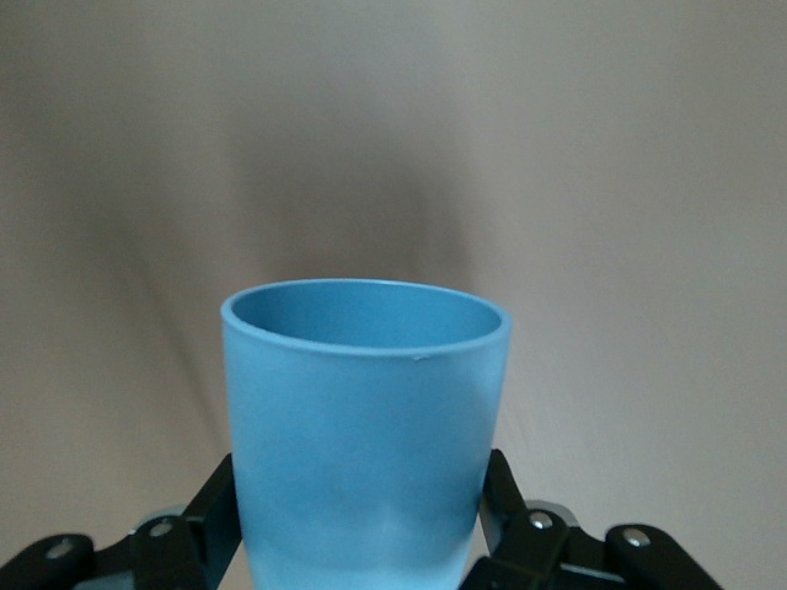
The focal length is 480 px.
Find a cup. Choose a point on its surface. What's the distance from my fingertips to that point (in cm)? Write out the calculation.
Where the fingertips would meet: at (365, 470), depth: about 16.4 cm
Cup: at (364, 381), depth: about 10.3 cm
Ahead = object depth - fingertip depth = 10.3 - 16.4 = -6.1 cm
Right of the fingertips: about 0.4 cm
Down from the fingertips: about -4.1 cm
Distance = sqrt(ahead^2 + right^2 + down^2) = sqrt((-6.1)^2 + 0.4^2 + (-4.1)^2) = 7.4 cm
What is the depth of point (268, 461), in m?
0.116
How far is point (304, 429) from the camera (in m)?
0.109
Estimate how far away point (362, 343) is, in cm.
17.8
